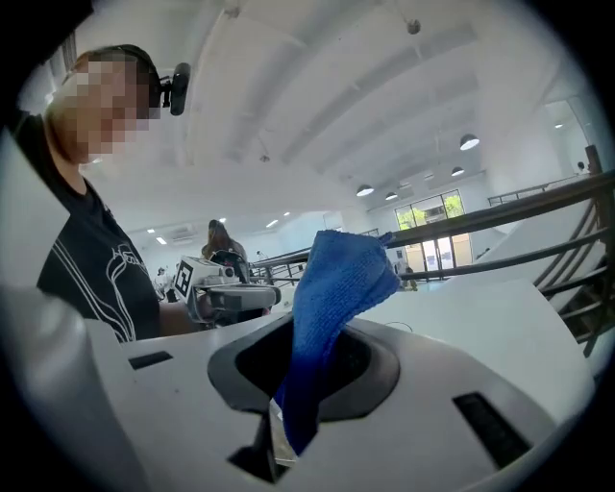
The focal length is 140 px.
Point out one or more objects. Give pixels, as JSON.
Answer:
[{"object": "cloth", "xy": [332, 307]}]

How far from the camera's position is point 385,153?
4230 mm

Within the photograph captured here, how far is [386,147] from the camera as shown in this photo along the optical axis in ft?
12.954

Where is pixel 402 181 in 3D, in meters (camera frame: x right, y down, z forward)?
(4.225, -2.850, 5.568)

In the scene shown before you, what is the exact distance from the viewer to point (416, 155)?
4259mm

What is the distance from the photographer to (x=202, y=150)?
8.038ft

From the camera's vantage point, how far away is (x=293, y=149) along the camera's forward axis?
3.655 m

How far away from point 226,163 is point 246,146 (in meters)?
0.714

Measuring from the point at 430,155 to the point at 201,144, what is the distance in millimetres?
7462

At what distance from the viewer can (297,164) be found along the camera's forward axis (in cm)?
435.1

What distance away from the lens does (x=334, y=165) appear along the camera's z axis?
4.713 metres

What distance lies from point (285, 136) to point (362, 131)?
213.6cm

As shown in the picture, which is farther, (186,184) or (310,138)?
(310,138)

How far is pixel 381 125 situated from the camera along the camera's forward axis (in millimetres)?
3092

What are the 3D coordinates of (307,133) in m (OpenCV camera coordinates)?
(-0.024, -2.837, 3.172)

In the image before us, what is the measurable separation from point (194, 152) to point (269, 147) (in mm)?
1820

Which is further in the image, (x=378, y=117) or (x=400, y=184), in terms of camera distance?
(x=400, y=184)

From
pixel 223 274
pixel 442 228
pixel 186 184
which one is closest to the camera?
pixel 223 274
